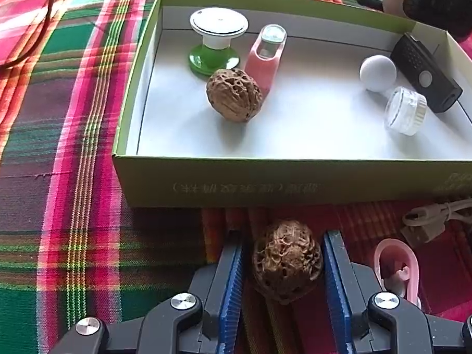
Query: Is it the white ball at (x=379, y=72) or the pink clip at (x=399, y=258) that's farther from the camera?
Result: the white ball
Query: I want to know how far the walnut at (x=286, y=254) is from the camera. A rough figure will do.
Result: about 11 centimetres
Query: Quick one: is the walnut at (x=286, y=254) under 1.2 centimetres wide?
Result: no
